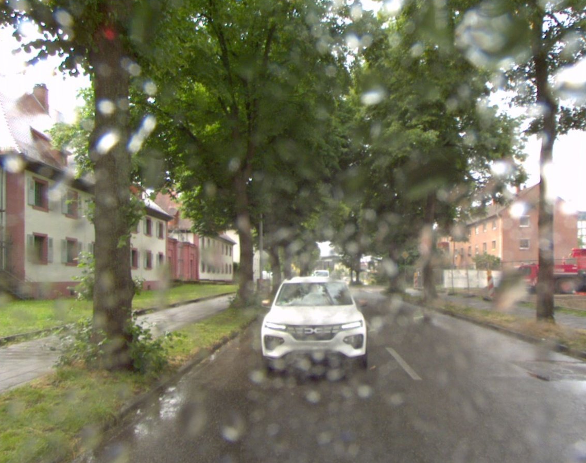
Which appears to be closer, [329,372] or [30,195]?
[329,372]

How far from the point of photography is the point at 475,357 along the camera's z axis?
29.4ft

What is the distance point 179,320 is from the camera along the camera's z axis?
50.2 ft

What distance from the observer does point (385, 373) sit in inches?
294

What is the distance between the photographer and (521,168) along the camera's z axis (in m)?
22.0

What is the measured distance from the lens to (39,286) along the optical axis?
2568 cm

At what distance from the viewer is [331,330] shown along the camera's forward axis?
6783 millimetres

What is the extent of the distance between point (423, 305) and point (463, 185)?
23.0 feet

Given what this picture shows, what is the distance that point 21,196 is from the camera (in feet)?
81.2

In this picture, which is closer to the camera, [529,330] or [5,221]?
[529,330]

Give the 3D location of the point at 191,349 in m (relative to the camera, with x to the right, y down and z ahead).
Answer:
(-2.07, 2.45, 9.61)

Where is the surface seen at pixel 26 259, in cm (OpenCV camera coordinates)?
(-1357, 154, 2475)

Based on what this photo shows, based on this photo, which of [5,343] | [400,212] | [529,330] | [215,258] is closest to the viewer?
[5,343]

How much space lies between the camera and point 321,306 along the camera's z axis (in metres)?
8.21

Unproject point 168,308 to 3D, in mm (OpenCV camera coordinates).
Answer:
(-5014, 3191, 19039)

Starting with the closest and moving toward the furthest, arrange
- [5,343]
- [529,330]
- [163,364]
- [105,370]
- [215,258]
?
[105,370]
[163,364]
[5,343]
[529,330]
[215,258]

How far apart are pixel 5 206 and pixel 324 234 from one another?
43700 millimetres

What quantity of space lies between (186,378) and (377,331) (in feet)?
22.6

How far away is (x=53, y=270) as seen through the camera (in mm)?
27185

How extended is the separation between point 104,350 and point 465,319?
42.1 ft

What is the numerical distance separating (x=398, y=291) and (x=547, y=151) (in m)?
24.3

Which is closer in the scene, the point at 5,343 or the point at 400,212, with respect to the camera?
the point at 5,343

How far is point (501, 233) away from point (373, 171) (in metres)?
37.1
